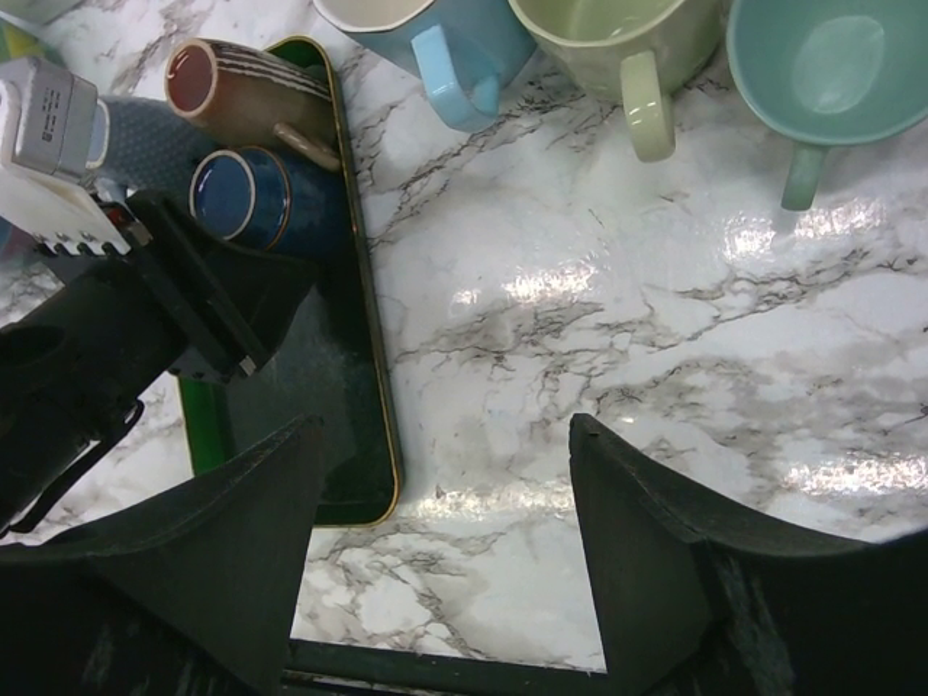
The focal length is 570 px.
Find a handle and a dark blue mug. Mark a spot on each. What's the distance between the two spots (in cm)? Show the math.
Handle: at (469, 115), depth ≈ 24.5 cm
Dark blue mug: at (263, 199), depth ≈ 30.5 cm
Difference in the image plane ≈ 11.3 cm
Depth difference = 30.5 − 24.5 = 6.0 cm
Straight-line distance = √(difference in the image plane² + depth difference²) = √(11.3² + 6.0²) = 12.8 cm
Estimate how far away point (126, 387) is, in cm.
24.8
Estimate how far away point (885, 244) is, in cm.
25.5
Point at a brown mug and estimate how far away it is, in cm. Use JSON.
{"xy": [242, 94], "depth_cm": 31.1}
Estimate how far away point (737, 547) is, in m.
0.061
